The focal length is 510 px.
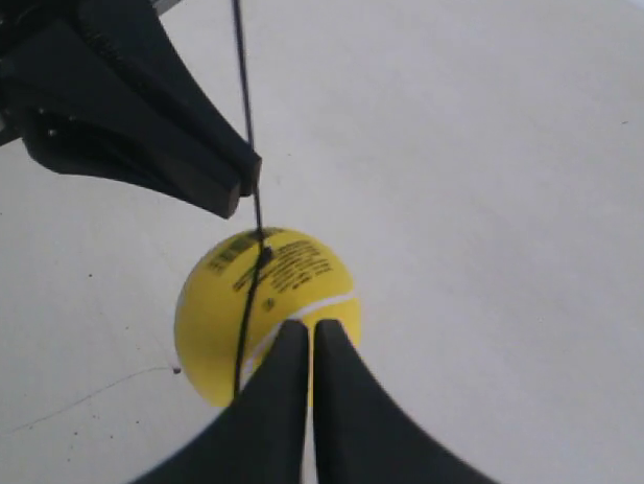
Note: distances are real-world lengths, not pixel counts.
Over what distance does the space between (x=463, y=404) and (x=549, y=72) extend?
11.83 inches

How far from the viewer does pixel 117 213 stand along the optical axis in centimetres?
33.4

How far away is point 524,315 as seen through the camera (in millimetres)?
289

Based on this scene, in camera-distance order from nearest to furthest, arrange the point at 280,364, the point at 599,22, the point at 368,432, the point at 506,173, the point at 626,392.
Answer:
the point at 368,432
the point at 280,364
the point at 626,392
the point at 506,173
the point at 599,22

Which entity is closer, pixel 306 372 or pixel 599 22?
pixel 306 372

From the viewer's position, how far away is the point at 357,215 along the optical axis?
1.088 feet

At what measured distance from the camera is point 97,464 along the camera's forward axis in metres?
0.24

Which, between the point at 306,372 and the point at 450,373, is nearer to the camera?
the point at 306,372

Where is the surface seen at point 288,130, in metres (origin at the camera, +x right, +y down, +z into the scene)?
(-0.025, -0.084, 0.382)

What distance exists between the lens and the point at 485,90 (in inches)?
16.18

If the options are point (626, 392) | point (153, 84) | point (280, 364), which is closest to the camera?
point (280, 364)

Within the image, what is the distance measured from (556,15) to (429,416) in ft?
1.35

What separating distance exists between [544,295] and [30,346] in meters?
0.28

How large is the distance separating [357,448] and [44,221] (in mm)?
321

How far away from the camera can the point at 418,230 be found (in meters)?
0.33

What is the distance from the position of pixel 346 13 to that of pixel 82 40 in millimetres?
400

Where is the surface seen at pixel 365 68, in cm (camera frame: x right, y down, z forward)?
(3.7, -14.7, 43.0)

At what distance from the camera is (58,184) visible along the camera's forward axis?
0.35m

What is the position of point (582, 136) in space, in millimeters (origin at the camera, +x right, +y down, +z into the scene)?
(190, -77, 377)

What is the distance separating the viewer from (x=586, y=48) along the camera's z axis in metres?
0.45

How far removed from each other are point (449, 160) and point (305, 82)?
0.14 m

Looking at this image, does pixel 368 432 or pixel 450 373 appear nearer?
pixel 368 432

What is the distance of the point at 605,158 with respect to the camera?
364 millimetres
